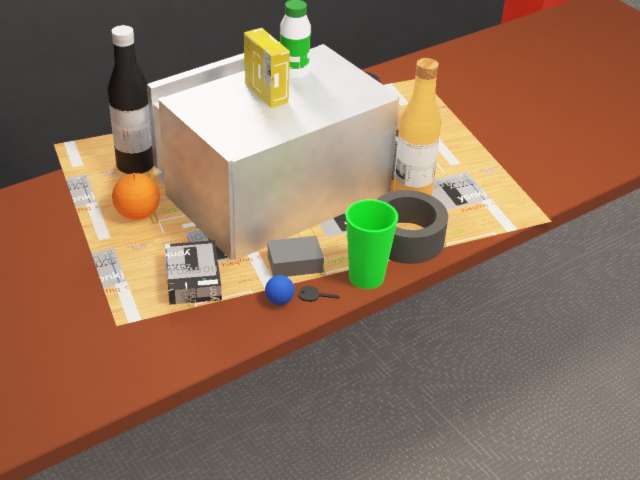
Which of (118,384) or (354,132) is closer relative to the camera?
(118,384)

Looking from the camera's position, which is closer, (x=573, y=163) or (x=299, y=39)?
(x=299, y=39)

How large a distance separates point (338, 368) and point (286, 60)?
126.2 centimetres

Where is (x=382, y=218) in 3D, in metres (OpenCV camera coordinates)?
(0.084, -0.029, 1.354)

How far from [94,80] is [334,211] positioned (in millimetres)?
614

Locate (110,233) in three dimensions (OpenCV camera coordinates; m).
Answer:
(-0.301, -0.009, 1.444)

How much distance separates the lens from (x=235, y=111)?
4.569 ft

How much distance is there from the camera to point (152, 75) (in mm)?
1908

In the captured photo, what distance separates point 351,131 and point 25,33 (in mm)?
651

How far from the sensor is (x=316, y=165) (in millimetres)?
1403

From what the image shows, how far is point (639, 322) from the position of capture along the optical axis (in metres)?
2.66

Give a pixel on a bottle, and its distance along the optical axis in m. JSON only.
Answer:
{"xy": [129, 107], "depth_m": 1.479}

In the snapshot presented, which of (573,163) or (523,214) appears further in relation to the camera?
(573,163)

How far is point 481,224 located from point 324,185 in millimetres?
245

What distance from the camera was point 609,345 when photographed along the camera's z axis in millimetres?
2590

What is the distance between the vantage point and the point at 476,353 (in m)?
2.55

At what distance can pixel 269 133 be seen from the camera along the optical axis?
1.35 metres

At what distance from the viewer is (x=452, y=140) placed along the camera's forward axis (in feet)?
5.45
